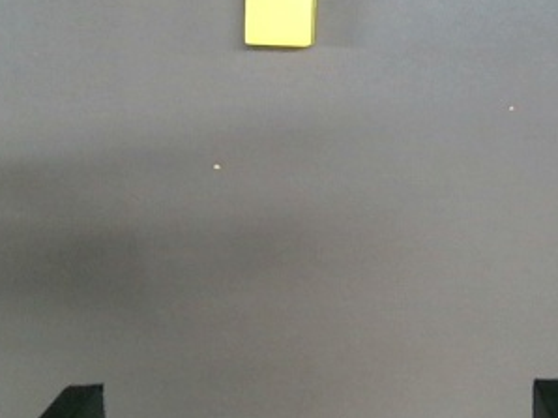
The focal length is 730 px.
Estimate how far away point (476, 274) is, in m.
0.612
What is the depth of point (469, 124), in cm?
59.5
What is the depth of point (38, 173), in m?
0.604
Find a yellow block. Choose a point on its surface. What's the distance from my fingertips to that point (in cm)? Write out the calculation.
Where the fingertips would meet: at (320, 394), depth ≈ 16.4 cm
Yellow block: at (281, 4), depth ≈ 52.6 cm
Forward = object depth - fingertip depth = 52.6 - 16.4 = 36.2 cm
Right of the fingertips ≈ -5.2 cm
Down from the fingertips ≈ -15.1 cm
Distance = √(forward² + right² + down²) = √(36.2² + (-5.2)² + (-15.1)²) = 39.6 cm
